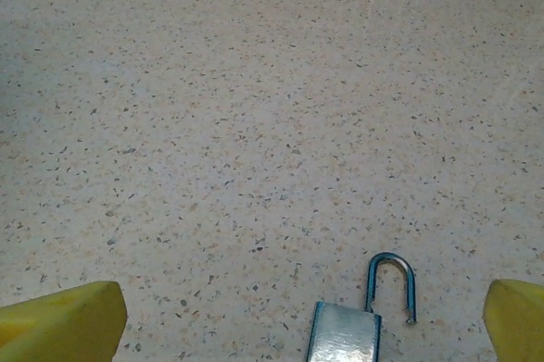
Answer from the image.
**Question:** How far would my fingertips travel in a straight line to get to the small silvery padlock at (344, 339)?
**Answer:** 0.07 m

